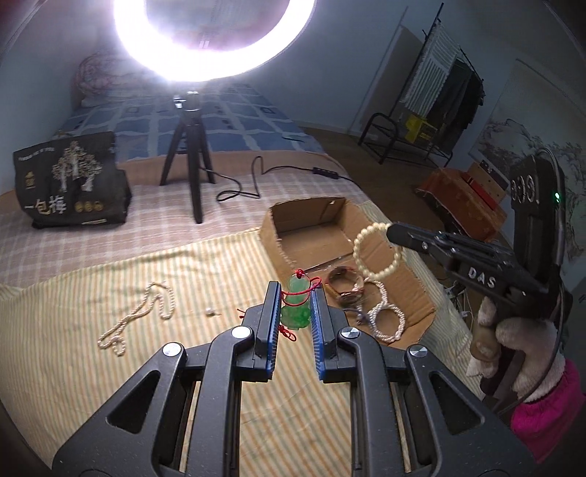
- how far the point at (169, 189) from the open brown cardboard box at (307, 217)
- Approximately 26.0 centimetres.
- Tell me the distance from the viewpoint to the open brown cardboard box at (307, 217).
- About 38.1 centimetres from the camera.
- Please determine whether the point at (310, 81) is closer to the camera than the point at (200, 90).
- No.
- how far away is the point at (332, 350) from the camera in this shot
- That's 7.3 centimetres.
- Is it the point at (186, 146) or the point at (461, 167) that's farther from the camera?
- The point at (461, 167), I'd say.
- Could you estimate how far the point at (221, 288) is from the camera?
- Its depth is about 27.4 centimetres.
